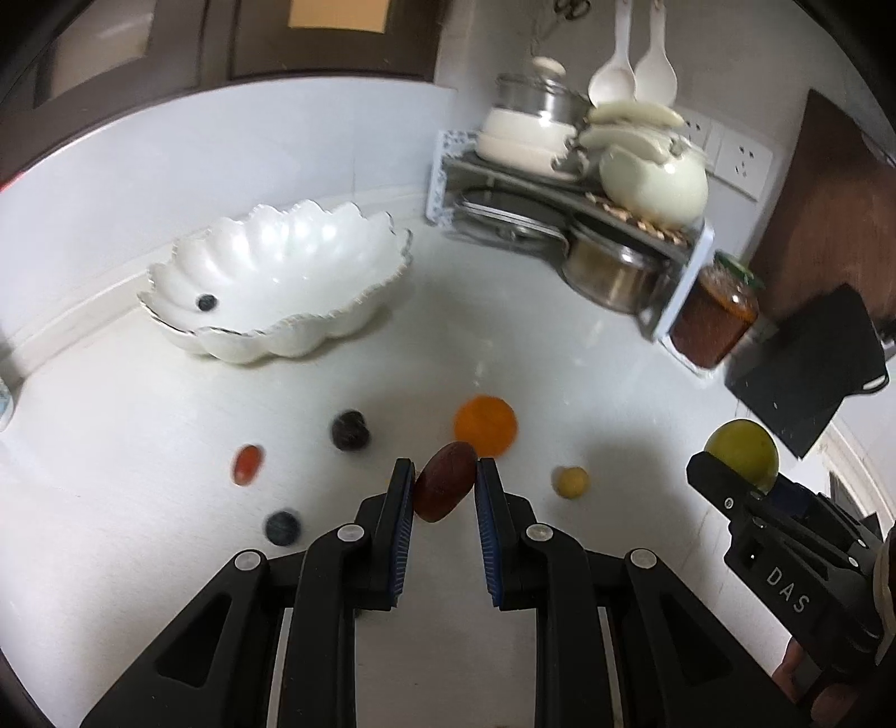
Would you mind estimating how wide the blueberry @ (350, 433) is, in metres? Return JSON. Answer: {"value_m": 0.025}
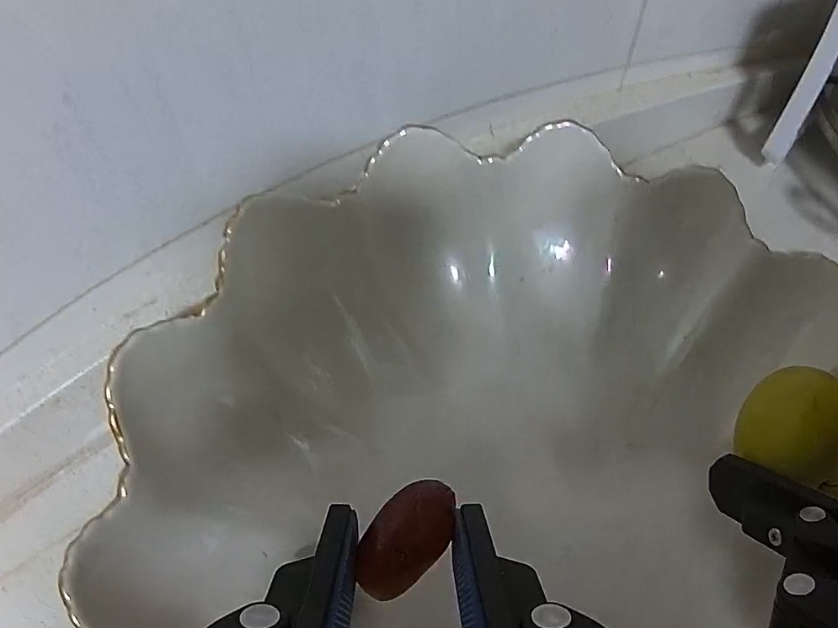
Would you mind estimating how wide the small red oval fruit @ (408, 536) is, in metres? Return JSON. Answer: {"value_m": 0.017}
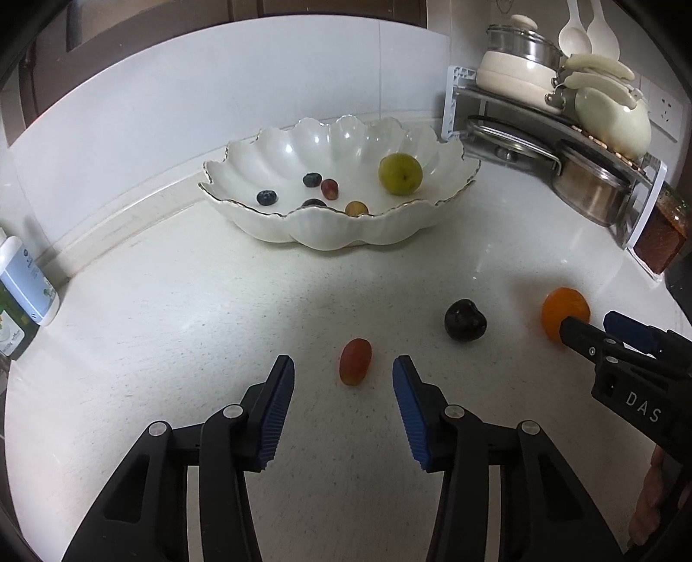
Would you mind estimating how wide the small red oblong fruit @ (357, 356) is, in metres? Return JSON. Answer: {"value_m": 0.018}
